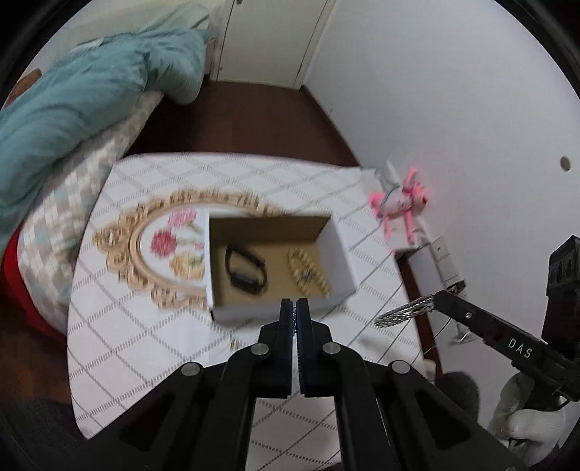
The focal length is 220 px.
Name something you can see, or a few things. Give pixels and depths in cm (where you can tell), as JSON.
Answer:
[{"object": "black band", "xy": [245, 270]}, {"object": "cardboard box", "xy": [279, 261], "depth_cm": 33.5}]

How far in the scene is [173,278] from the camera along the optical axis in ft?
0.895

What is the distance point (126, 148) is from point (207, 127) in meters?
0.928

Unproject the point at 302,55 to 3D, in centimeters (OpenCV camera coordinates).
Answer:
(9.5, -184.1, 155.2)

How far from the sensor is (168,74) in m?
0.509

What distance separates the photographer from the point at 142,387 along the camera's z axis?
0.185 metres

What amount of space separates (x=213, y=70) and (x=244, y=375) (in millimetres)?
2369

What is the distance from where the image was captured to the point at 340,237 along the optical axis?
0.300 metres

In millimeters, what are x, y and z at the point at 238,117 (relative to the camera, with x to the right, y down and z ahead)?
(-372, -898, 1329)

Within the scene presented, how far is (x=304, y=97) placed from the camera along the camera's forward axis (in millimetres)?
1858

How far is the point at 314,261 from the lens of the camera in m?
0.351

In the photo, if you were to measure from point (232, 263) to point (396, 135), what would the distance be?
1.022 metres

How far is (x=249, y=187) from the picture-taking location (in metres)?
0.397

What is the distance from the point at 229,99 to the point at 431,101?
147.1cm

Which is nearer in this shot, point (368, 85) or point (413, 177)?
point (413, 177)

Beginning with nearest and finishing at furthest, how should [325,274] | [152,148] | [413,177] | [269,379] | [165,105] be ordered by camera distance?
[269,379], [325,274], [413,177], [152,148], [165,105]

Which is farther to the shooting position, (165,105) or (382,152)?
(165,105)

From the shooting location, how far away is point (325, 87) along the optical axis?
1504 mm
